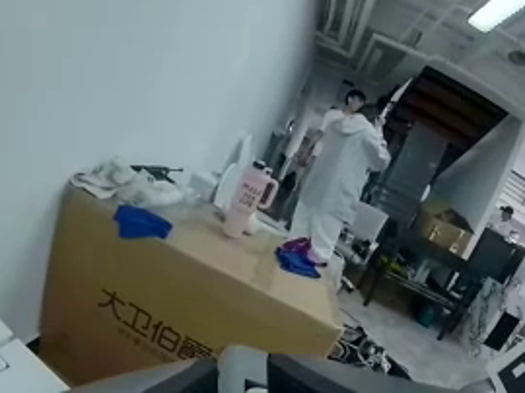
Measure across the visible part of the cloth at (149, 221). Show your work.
Actual size ≈ 13.2 cm
Endpoints: (117, 221), (170, 221)
Size in the image = 170 - 117 = 53 px
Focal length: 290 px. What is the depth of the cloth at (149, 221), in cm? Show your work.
Distance = focal length * actual size / size in the image = 290 * 13.2 / 53 = 72.2 cm
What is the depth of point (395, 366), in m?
1.561
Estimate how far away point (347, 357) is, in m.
1.527
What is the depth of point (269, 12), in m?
1.485
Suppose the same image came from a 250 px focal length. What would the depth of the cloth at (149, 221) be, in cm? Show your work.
Distance = focal length * actual size / size in the image = 250 * 13.2 / 53 = 62.3 cm
